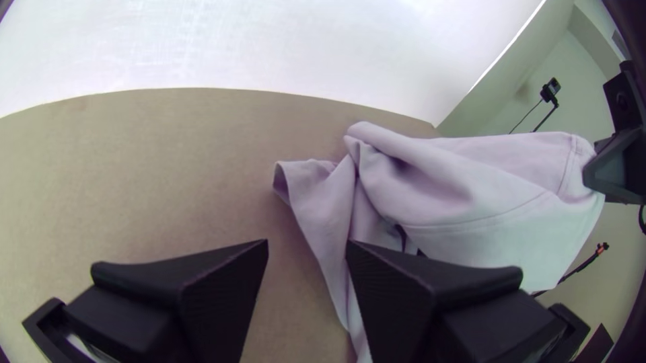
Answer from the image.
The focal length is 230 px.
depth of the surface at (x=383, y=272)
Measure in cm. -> 6.3 cm.
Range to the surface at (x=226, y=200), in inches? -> 5.1 in.
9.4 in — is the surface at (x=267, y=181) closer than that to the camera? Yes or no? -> Yes.
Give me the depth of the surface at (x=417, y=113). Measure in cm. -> 54.0 cm.
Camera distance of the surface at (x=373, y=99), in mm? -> 385 mm.
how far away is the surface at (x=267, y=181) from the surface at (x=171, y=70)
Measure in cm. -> 14.9 cm.
